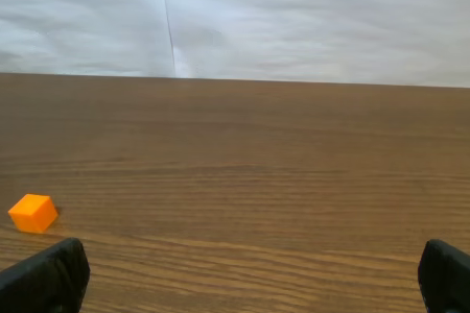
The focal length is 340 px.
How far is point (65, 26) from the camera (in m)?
0.619
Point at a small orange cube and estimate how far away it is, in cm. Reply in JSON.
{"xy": [32, 213], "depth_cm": 32.2}
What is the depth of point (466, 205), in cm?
36.1
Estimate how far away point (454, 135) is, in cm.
47.4
